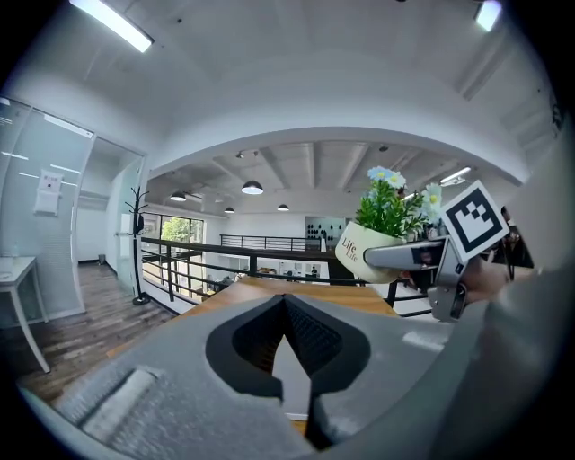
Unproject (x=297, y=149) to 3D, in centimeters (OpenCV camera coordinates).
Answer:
(38.6, -252.1, 402.4)

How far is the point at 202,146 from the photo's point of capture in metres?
1.458

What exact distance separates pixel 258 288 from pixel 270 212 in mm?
6994

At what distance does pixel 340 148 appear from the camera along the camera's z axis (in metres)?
3.791

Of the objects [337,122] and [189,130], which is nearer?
[337,122]

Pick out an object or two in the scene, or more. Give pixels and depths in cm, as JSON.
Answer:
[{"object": "pot", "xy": [358, 252], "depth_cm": 19.7}]

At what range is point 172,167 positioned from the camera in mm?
1771

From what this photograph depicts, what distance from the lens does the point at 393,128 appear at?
960 mm

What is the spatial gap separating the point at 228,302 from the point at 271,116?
5.797ft

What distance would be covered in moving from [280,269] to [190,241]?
617.7cm

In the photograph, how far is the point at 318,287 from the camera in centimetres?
92.7

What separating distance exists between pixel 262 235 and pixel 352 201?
5589mm

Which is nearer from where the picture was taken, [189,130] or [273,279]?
[273,279]

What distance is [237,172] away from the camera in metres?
5.197

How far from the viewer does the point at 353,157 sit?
4.131 metres

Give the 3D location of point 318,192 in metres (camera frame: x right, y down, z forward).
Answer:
(1.830, -1.955, 7.369)

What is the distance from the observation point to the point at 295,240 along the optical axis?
803.3 cm

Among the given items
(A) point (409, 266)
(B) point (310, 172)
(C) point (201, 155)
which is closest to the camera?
(A) point (409, 266)
